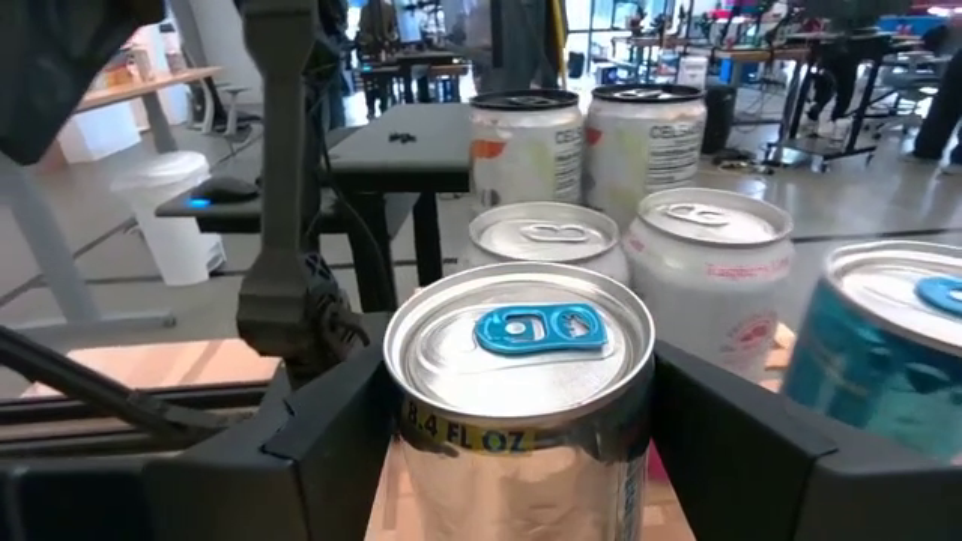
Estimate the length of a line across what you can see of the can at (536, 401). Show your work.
Real span ≈ 4.3 cm
Opposite edges: (403, 401), (648, 401)
Span in pixels = 648 - 403 = 245 px
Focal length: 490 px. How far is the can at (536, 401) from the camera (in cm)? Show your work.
Depth = focal length * real span / span in pixels = 490 * 4.3 / 245 = 8.6 cm
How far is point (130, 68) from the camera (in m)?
2.354
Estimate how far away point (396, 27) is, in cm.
351.9
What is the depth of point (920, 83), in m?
3.948
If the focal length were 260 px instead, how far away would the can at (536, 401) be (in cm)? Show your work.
Depth = focal length * real span / span in pixels = 260 * 4.3 / 245 = 4.6 cm
